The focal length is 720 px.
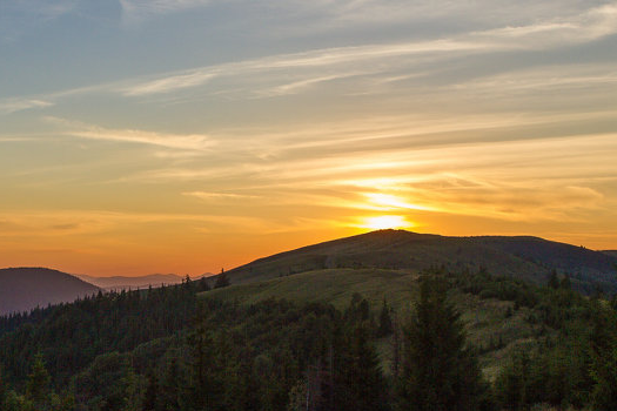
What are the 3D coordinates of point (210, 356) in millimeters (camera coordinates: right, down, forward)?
(-7608, 11239, 54651)

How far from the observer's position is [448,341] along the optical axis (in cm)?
4507

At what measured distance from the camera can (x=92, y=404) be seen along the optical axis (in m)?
76.9

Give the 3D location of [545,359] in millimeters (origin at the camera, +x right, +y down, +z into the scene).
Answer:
(15632, 10304, 53742)

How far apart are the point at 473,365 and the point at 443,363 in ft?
6.04

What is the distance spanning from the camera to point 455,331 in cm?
4597

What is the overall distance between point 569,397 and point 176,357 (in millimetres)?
35501

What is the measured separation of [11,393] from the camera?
165 ft

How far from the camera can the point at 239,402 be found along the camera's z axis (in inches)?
2220

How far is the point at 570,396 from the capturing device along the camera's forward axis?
4719 centimetres

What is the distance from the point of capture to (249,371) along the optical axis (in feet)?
208

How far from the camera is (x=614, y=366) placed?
24.8m

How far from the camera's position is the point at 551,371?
2030 inches

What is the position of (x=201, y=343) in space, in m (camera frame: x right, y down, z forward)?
(-8.37, 10.39, 54.97)
